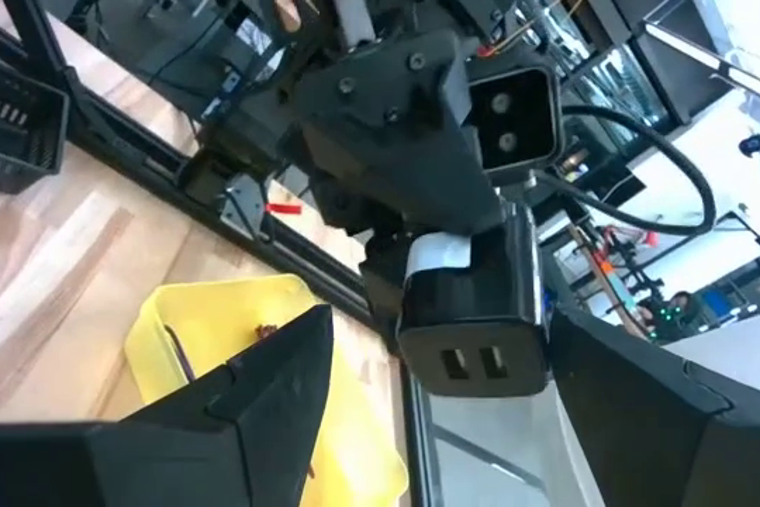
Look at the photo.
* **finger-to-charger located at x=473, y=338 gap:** 1.3 centimeters
